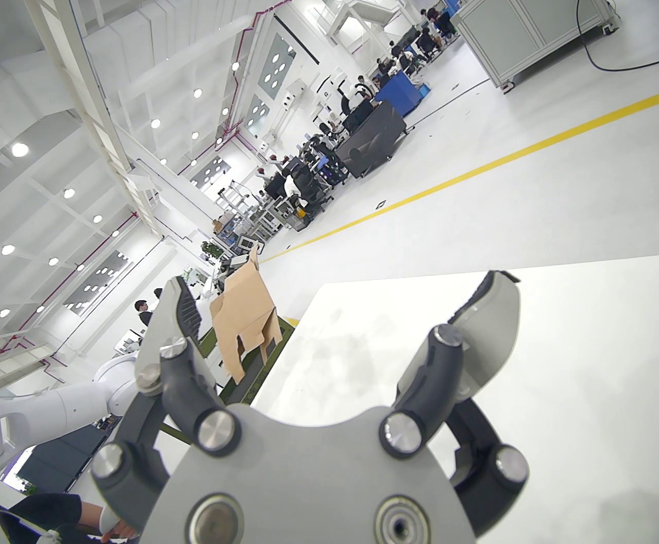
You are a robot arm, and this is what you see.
From where this photo was taken, how far away is the surface at x=348, y=125?
Answer: It's 286 centimeters away.
How far is the surface at x=396, y=244 from where the picture was taken?
Answer: Close to 184 centimeters.
depth from camera for the surface at x=559, y=290
Answer: Around 33 centimeters.
How much distance separates the camera from the surface at x=301, y=171?
Answer: Close to 325 centimeters.
